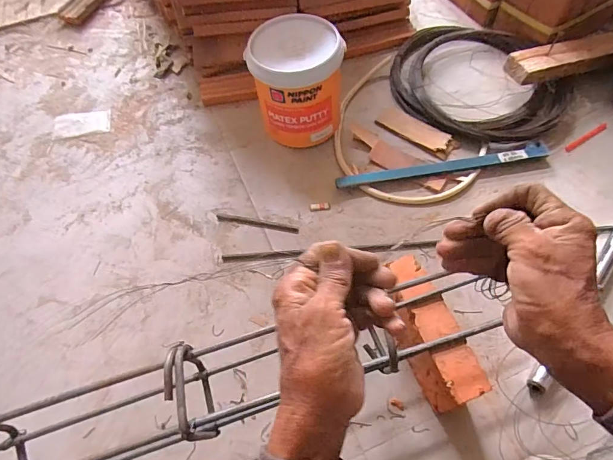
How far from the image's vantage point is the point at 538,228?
0.294 meters

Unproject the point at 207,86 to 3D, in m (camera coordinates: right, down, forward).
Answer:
(-0.203, -0.295, 0.836)

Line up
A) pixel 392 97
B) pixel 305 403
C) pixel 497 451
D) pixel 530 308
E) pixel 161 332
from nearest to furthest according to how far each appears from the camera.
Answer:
pixel 305 403 < pixel 530 308 < pixel 497 451 < pixel 161 332 < pixel 392 97

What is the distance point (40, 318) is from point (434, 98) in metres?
0.776

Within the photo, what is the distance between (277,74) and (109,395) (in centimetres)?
52.7

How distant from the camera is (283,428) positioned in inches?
9.59

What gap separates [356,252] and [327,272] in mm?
27

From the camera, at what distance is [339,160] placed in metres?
0.739

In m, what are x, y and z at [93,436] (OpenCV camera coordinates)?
(-0.283, 0.274, 0.532)

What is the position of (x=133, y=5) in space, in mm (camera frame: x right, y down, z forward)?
(-409, -532, 967)

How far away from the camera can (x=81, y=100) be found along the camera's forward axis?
0.828 m

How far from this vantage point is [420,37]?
34.11 inches

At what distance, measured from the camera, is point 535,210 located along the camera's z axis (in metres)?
0.302

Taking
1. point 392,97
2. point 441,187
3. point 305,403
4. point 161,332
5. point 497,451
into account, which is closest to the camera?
point 305,403

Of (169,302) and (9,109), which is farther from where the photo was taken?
(9,109)

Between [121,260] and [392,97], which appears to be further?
[392,97]

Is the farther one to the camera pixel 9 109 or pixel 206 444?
pixel 9 109

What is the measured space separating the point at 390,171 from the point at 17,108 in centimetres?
74.4

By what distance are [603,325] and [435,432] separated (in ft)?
1.116

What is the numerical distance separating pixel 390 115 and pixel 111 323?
609mm

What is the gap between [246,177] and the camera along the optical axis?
736 mm

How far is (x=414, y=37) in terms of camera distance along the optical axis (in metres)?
0.873

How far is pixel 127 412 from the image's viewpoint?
538mm
